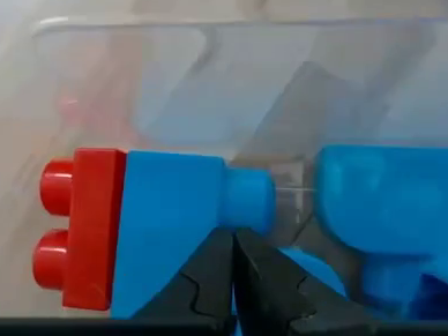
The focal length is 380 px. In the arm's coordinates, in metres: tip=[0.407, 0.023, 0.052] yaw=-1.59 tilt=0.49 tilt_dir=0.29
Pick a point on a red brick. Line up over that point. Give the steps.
Red brick: at (86, 240)
Where the gripper would land: (244, 238)
Gap right in the image ≈ -0.056 m
Gap up in the image ≈ 0.000 m
Image right, in the arm's axes = (cos(yaw), sin(yaw)) = (cos(-1.59), sin(-1.59)) = (-0.019, -1.000)
Image up, in the arm's axes = (-sin(yaw), cos(yaw)) = (1.000, -0.019)
Move = gap right · image right + gap up · image up = -0.056 · (-0.019, -1.000) + 0.000 · (1.000, -0.019) = (0.001, 0.056) m
Target = tip + move = (0.407, 0.023) + (0.001, 0.056) = (0.408, 0.079) m
Distance to move = √(0.001² + 0.056²) = 0.056 m
Already lined up (within 0.02 m)? 0.056 ≥ 0.02, so no
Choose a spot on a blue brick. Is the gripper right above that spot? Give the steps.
Blue brick: at (170, 228)
Where the gripper would land: (244, 238)
Gap right in the image ≈ -0.023 m
Gap up in the image ≈ 0.005 m
Image right, in the arm's axes = (cos(yaw), sin(yaw)) = (cos(-1.59), sin(-1.59)) = (-0.019, -1.000)
Image up, in the arm's axes = (-sin(yaw), cos(yaw)) = (1.000, -0.019)
Move = gap right · image right + gap up · image up = -0.023 · (-0.019, -1.000) + 0.005 · (1.000, -0.019) = (0.005, 0.023) m
Target = tip + move = (0.407, 0.023) + (0.005, 0.023) = (0.412, 0.046) m
Distance to move = √(0.005² + 0.023²) = 0.024 m
Lined up (within 0.02 m)? 0.024 ≥ 0.02, so no
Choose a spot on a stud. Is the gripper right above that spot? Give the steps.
Stud: at (249, 194)
Where the gripper would land: (244, 238)
Gap right in the image ≈ 0.004 m
Gap up in the image ≈ 0.017 m
Image right, in the arm's axes = (cos(yaw), sin(yaw)) = (cos(-1.59), sin(-1.59)) = (-0.019, -1.000)
Image up, in the arm's axes = (-sin(yaw), cos(yaw)) = (1.000, -0.019)
Move = gap right · image right + gap up · image up = 0.004 · (-0.019, -1.000) + 0.017 · (1.000, -0.019) = (0.017, -0.004) m
Target = tip + move = (0.407, 0.023) + (0.017, -0.004) = (0.424, 0.019) m
Distance to move = √(0.017² + (-0.004)²) = 0.017 m
Lined up (within 0.02 m)? 0.017 < 0.02, so yes
